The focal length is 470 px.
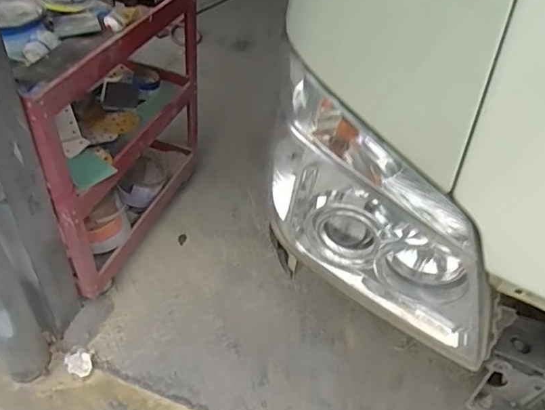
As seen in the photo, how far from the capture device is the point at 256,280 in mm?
1565

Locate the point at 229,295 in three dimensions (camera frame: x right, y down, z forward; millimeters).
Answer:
(-139, 286, 1510)

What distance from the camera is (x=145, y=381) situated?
129.2cm

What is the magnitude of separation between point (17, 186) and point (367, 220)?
0.701m

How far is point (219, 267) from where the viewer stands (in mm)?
1588

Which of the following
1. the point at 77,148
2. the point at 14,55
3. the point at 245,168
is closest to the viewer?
the point at 14,55

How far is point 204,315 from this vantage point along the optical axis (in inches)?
57.03

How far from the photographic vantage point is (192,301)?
1.473 m

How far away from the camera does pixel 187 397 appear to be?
1284 millimetres

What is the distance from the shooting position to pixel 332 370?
1383 millimetres

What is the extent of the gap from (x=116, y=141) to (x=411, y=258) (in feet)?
3.112

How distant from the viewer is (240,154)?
1945mm

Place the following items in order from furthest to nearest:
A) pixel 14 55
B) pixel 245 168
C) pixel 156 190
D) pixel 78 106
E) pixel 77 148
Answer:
pixel 245 168, pixel 156 190, pixel 78 106, pixel 77 148, pixel 14 55

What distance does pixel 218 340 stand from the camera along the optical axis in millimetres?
1402

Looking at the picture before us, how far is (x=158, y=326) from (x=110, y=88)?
29.94 inches

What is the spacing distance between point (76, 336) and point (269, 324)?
0.556 meters

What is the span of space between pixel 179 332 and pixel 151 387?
17.7 cm

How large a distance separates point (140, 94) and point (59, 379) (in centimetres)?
85.7

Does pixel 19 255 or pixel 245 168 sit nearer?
pixel 19 255

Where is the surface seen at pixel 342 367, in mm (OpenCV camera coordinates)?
(200, 469, 1387)

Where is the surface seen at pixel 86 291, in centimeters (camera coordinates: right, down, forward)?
(-51.1, 23.7, 129.5)

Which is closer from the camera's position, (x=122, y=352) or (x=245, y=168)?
(x=122, y=352)
